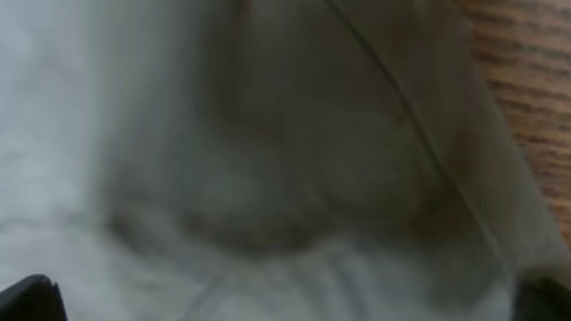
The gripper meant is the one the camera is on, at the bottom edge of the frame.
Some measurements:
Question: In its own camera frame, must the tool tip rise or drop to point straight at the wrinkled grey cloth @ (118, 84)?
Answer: Up.

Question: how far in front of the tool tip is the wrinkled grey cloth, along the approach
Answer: About 4.3 cm.

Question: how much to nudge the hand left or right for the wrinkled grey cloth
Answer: Left 3.9 cm.

